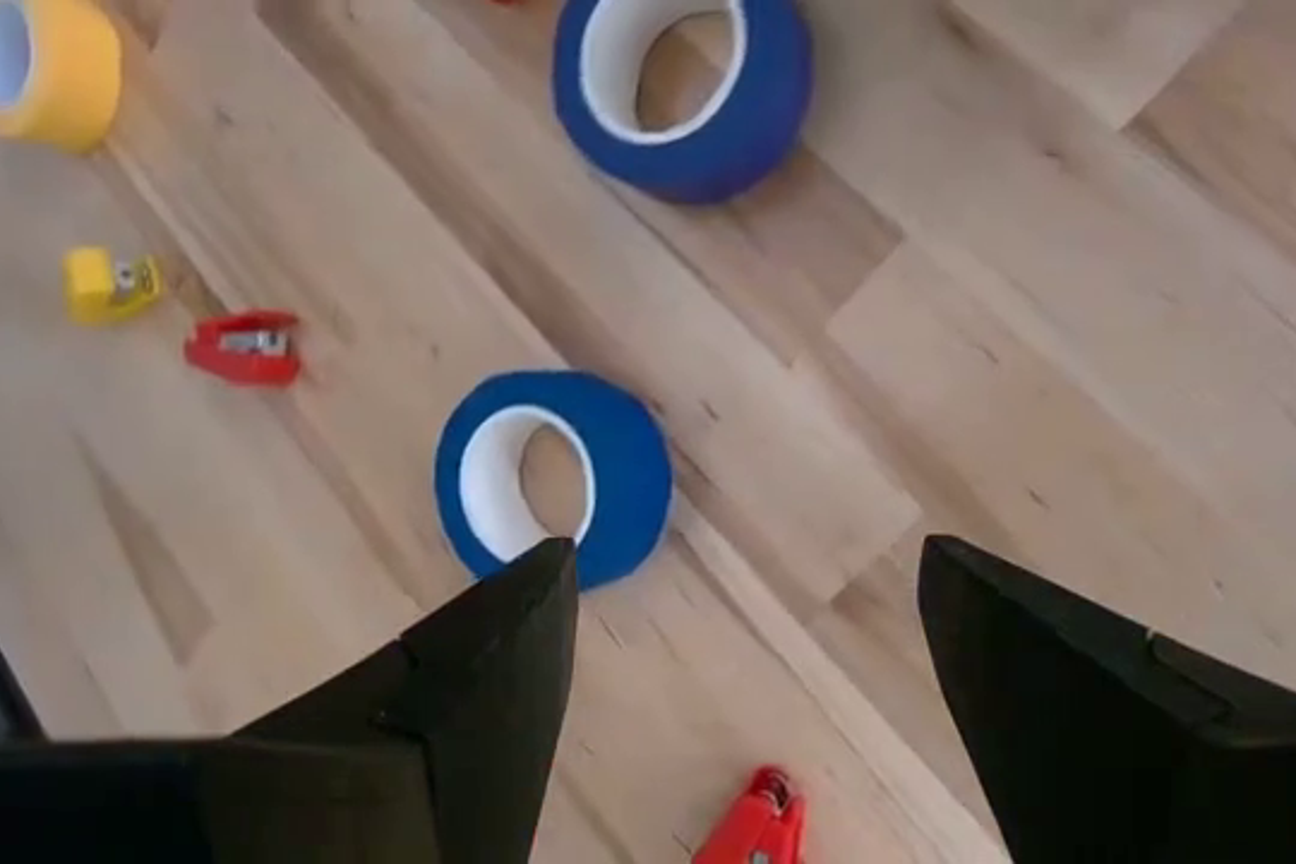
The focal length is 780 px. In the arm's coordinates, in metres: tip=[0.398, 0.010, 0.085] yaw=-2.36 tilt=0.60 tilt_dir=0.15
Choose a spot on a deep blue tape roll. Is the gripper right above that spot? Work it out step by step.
Deep blue tape roll: at (697, 164)
Where the gripper would land: (908, 504)
Error right in the picture ≈ -0.042 m
Error up in the picture ≈ 0.080 m
Picture right, in the arm's axes = (cos(yaw), sin(yaw)) = (cos(-2.36), sin(-2.36)) = (-0.710, -0.704)
Picture up, in the arm's axes = (-sin(yaw), cos(yaw)) = (0.704, -0.710)
Move = error right × picture right + error up × picture up = -0.042 × (-0.710, -0.704) + 0.080 × (0.704, -0.710) = (0.086, -0.027) m
New position = tip + move = (0.398, 0.010) + (0.086, -0.027) = (0.484, -0.017) m
Length of the move = √(0.086² + (-0.027)²) = 0.090 m
Lined up (within 0.02 m)? 0.090 ≥ 0.02, so no
